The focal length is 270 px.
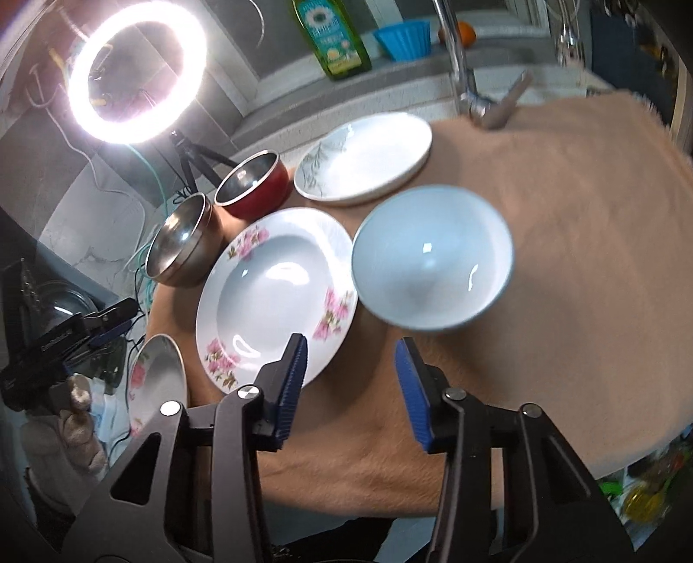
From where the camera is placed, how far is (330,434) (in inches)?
7.28

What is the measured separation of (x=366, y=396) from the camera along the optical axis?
19.0 cm

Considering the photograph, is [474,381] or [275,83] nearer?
[474,381]

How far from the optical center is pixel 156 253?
1.136ft

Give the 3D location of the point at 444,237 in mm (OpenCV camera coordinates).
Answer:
(75, -29, 197)

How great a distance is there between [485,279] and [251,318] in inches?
8.93

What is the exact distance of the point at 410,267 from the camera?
8.10 inches

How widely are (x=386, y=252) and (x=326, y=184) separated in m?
0.17

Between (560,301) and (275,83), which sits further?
(275,83)

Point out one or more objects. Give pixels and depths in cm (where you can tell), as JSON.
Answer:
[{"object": "ring light", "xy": [137, 69]}, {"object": "small pale blue bowl", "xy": [433, 260], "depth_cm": 20.5}]

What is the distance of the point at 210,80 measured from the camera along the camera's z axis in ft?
1.39

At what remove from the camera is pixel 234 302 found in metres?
0.28

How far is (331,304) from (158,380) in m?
0.30

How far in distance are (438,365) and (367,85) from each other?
466mm

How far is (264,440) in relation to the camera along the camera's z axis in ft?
0.21

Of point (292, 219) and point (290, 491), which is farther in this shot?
point (292, 219)

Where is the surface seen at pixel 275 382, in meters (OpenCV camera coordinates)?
(-0.025, 0.037, 0.084)

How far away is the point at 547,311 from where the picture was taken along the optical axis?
0.16 meters
